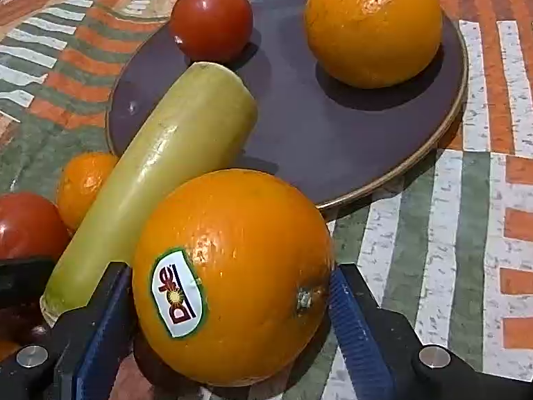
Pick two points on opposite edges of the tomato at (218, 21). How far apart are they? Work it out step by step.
Physical size ≈ 4.7 cm
Edge pixels: (170, 17), (252, 24)
Size in pixels = √((252 − 170)² + (24 − 17)²) = 82 px
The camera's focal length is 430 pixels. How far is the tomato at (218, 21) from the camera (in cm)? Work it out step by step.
Distance from the camera = focal length × physical size / size in pixels = 430 × 4.7 / 82 = 24.6 cm
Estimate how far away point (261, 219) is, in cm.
10.7
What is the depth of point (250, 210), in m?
0.108
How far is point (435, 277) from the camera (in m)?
0.130
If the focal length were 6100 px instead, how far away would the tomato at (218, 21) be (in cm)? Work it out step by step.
Distance from the camera = focal length × physical size / size in pixels = 6100 × 4.7 / 82 = 349.6 cm
